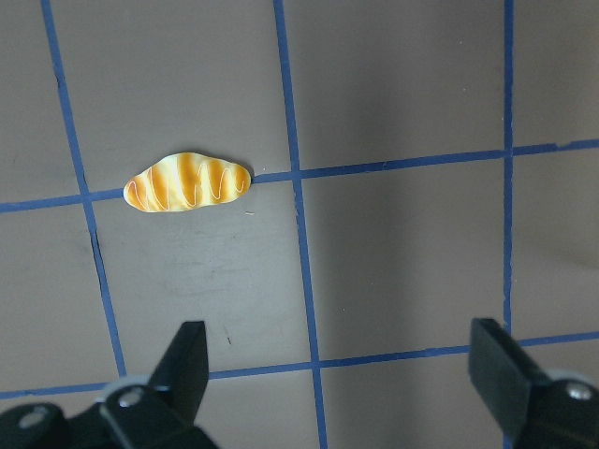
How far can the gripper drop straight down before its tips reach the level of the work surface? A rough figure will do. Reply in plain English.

I'd estimate 35 cm.

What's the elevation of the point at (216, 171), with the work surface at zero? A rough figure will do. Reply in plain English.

Its height is 2 cm.

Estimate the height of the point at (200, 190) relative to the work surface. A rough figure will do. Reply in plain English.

Its height is 3 cm.

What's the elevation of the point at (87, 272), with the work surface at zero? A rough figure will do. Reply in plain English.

It's 0 cm up.

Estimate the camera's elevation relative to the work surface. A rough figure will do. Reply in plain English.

The camera is at 49 cm.

